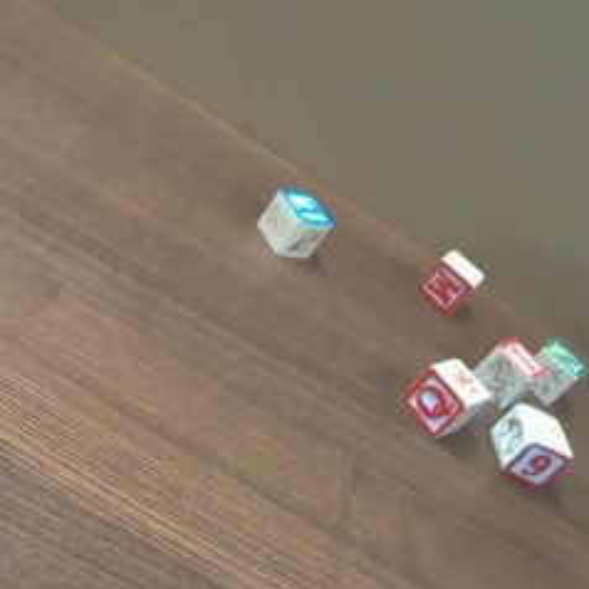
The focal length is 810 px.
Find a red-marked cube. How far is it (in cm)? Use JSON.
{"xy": [446, 397], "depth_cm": 43.8}
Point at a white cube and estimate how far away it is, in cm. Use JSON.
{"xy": [293, 223], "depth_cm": 50.1}
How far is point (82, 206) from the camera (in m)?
0.434
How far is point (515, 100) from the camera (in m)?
0.591
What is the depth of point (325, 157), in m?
0.632
